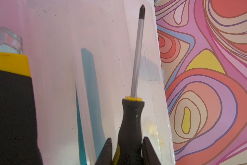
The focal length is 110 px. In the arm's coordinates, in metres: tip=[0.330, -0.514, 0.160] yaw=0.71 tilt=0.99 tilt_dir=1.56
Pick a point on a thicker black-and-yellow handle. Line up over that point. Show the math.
Thicker black-and-yellow handle: at (4, 112)
Where the gripper would land: (124, 146)
Offset right in the picture ≈ -0.073 m
Offset up in the picture ≈ 0.026 m
Picture right, in the arm's axes = (cos(yaw), sin(yaw)) = (cos(0.71), sin(0.71)) = (0.758, 0.652)
Picture up, in the arm's axes = (-sin(yaw), cos(yaw)) = (-0.652, 0.758)
Move = offset right × picture right + offset up × picture up = -0.073 × (0.758, 0.652) + 0.026 × (-0.652, 0.758) = (-0.072, -0.028) m
Target = tip + move = (0.330, -0.514) + (-0.072, -0.028) = (0.258, -0.542) m
Distance to move = √((-0.072)² + (-0.028)²) = 0.077 m
Lined up before the move (within 0.02 m)? 0.077 ≥ 0.02, so no
